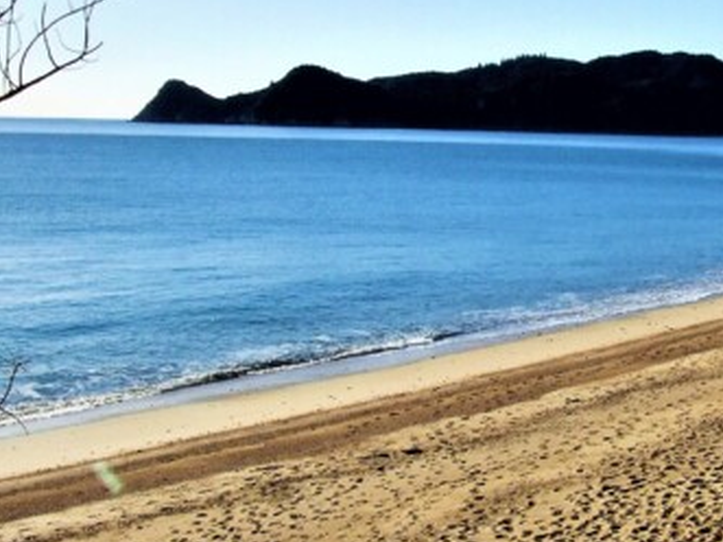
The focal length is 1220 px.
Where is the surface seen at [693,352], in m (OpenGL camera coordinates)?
(6.26, -1.55, -22.49)

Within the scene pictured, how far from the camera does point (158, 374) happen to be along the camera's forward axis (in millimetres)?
24432

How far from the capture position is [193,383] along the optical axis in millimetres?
23501

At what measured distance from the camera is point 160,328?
1166 inches

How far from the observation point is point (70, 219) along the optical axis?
59.6 meters

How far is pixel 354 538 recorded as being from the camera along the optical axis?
1209 centimetres

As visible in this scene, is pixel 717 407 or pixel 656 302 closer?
pixel 717 407

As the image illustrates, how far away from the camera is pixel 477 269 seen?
41127mm

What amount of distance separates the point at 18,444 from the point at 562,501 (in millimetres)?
9418

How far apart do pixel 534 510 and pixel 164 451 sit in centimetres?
674

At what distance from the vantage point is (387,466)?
15.1 metres

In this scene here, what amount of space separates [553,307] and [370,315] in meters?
5.30

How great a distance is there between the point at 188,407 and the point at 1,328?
400 inches

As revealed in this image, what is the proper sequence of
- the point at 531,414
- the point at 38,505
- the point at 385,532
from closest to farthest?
the point at 385,532 → the point at 38,505 → the point at 531,414

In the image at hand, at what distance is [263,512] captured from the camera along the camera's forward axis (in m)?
13.5

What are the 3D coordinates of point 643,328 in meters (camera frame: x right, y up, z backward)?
(6.37, -1.31, -27.04)

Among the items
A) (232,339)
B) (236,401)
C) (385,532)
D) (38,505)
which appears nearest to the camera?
(385,532)

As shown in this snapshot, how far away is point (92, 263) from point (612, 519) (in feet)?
109

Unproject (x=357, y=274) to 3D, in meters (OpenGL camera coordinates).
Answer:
(-0.09, -0.11, -39.69)

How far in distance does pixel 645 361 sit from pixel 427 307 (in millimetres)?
11701

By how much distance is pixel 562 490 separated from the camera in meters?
13.0

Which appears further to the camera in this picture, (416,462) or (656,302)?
(656,302)

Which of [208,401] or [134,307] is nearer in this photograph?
[208,401]
